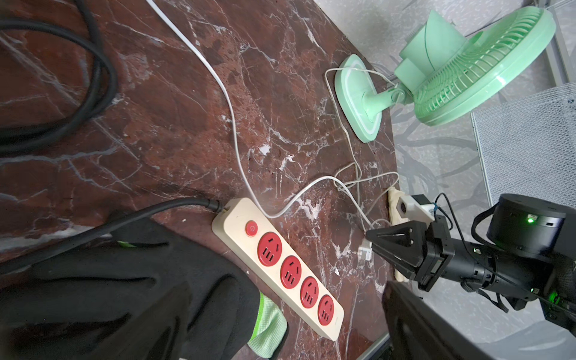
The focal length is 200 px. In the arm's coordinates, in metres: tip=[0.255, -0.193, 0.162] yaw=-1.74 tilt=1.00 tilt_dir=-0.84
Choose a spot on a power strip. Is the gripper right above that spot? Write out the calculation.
Power strip: pixel (243, 228)
Spot straight below the gripper: (185, 265)
Offset right in the picture ≈ 0.051 m
Offset up in the picture ≈ 0.032 m
Picture right, in the arm's axes = (cos(yaw), sin(yaw)) = (cos(-1.74), sin(-1.74)) = (-0.168, -0.986)
Picture up, in the arm's axes = (-sin(yaw), cos(yaw)) = (0.986, -0.168)
Move = offset right × picture right + offset up × picture up = 0.051 × (-0.168, -0.986) + 0.032 × (0.986, -0.168) = (0.023, -0.056) m
New position = tip + move = (0.255, -0.193) + (0.023, -0.056) = (0.278, -0.249) m
Distance to move = √(0.023² + (-0.056)²) = 0.061 m
Lined up (within 0.02 m)? 0.061 ≥ 0.02, so no
